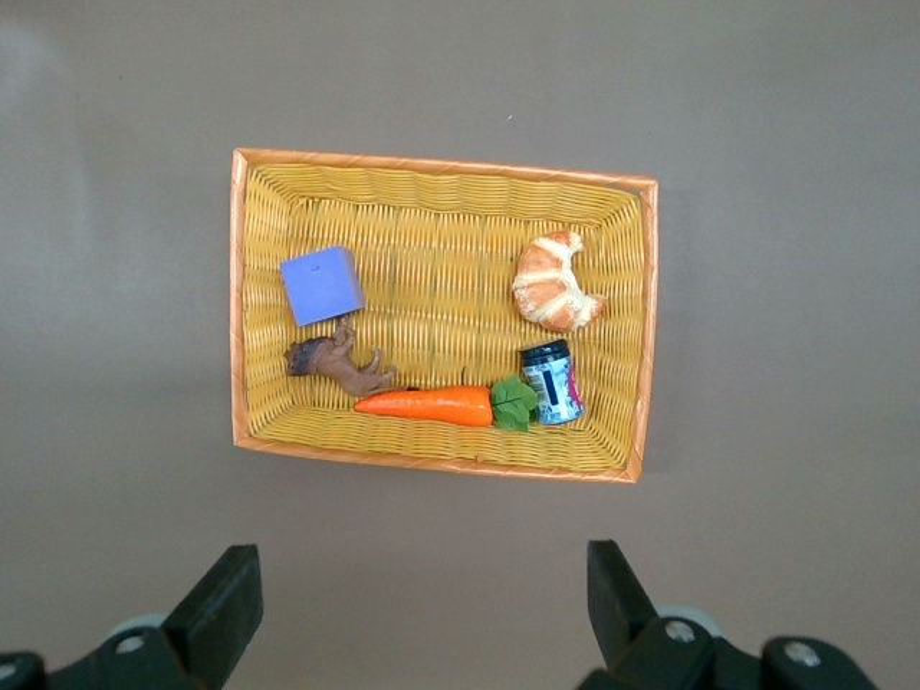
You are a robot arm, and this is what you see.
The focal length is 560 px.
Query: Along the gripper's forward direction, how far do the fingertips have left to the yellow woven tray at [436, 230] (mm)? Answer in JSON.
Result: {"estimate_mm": 423}
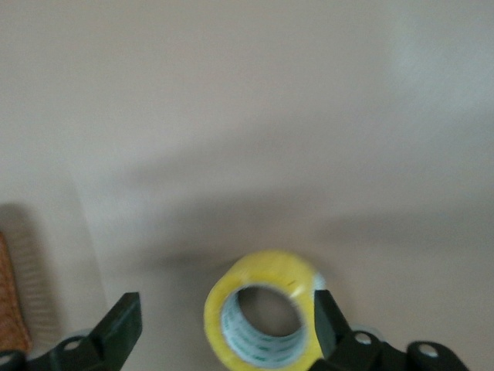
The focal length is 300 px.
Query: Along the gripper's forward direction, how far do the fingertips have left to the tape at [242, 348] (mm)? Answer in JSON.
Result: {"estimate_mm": 115}
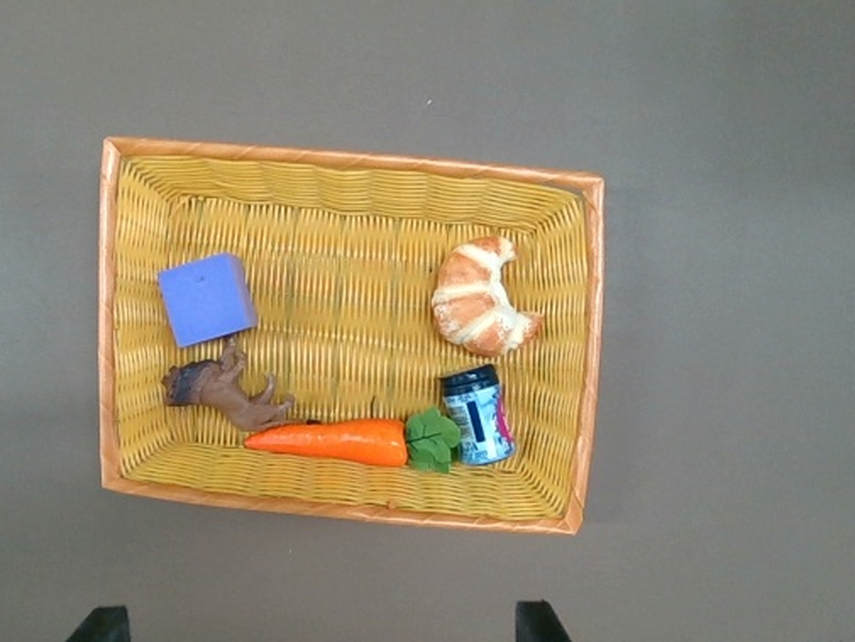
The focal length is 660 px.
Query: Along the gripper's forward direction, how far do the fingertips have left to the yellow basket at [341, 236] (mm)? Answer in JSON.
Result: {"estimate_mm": 422}
